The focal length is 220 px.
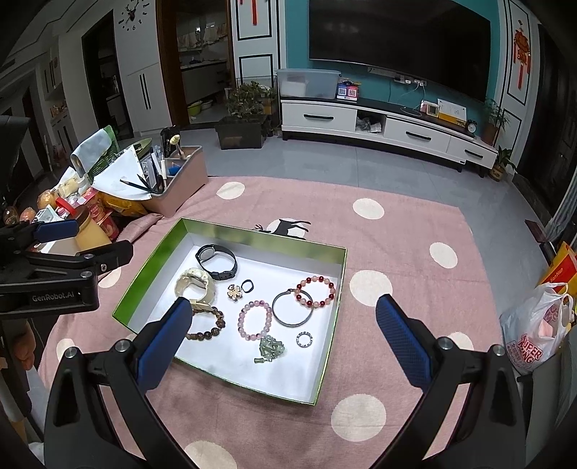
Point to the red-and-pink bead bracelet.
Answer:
(314, 291)

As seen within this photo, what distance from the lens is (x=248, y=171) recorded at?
4.801 feet

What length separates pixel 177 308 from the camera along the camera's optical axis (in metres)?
0.095

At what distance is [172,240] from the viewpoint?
0.335 metres

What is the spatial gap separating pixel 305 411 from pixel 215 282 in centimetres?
23.8

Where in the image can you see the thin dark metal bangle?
[291, 309]

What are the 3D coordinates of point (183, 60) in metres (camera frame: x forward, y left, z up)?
(2.467, 1.643, 2.816)

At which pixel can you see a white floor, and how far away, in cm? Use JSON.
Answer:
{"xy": [396, 165], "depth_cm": 150.7}

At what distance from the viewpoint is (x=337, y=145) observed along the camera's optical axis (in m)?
1.723

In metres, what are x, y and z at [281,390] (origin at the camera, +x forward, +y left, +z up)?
(0.226, 0.005, -0.194)

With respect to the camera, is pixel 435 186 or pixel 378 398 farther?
pixel 435 186

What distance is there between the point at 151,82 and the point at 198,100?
95.6cm

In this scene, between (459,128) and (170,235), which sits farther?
(459,128)

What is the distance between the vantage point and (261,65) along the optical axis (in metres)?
1.555

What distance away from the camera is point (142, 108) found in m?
2.024

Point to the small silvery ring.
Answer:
(305, 340)

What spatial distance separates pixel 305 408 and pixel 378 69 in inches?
83.90

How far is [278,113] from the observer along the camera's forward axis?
1770 millimetres

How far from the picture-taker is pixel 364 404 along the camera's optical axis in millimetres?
206

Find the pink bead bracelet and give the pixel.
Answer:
[255,319]

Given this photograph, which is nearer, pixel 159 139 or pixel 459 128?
pixel 459 128

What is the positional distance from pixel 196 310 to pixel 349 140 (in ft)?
5.854
